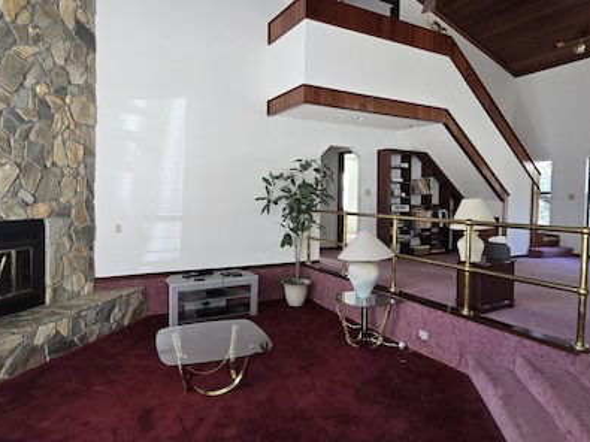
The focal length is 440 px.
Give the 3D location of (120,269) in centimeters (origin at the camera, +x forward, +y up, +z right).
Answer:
(505, -56, -201)

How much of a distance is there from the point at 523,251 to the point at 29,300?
24.4ft

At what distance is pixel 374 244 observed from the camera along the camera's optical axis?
400cm

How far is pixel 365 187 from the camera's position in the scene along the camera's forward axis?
22.8 ft

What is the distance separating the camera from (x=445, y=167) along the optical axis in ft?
24.3

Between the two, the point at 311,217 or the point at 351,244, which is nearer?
the point at 351,244

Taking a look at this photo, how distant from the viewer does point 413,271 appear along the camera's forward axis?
5928 millimetres

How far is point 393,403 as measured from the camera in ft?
9.88

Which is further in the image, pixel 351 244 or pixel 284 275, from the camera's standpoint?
pixel 284 275

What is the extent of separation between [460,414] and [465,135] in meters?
4.45

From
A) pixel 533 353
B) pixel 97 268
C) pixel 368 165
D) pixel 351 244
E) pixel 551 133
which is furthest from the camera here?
pixel 551 133

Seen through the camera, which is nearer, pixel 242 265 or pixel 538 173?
pixel 242 265

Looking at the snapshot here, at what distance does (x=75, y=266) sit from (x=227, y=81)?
9.34 feet

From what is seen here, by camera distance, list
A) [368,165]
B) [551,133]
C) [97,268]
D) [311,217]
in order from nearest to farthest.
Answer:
[97,268] → [311,217] → [368,165] → [551,133]

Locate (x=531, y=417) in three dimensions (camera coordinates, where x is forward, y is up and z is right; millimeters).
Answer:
(2531, -1153, 1386)

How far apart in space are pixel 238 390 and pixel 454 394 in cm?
158

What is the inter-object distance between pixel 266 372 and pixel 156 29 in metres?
4.02

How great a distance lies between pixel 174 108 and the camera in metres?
5.20

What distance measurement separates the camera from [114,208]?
4955 mm

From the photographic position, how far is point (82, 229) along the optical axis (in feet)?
15.2

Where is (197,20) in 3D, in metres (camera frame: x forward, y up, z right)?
(5.32, 2.45, -1.18)

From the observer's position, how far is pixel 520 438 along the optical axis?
2.39 m

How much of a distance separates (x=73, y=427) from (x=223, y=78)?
13.8 feet
